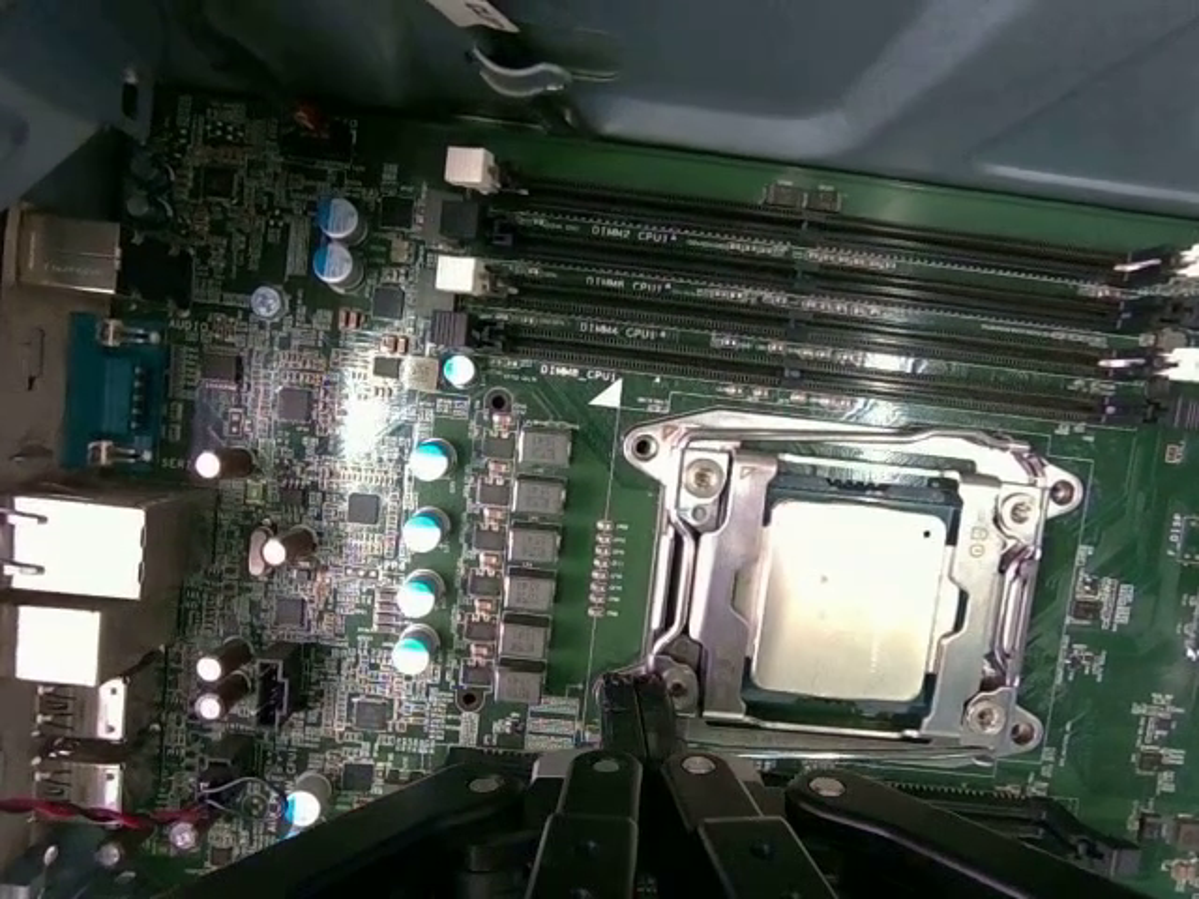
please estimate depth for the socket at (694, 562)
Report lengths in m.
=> It's roughly 0.161 meters from the lens.
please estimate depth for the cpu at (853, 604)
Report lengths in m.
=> It's roughly 0.160 meters from the lens.
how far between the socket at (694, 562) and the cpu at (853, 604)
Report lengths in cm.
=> That's roughly 3.6 centimeters.
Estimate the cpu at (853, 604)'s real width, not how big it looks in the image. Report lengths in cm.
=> Just about 4.0 centimeters.
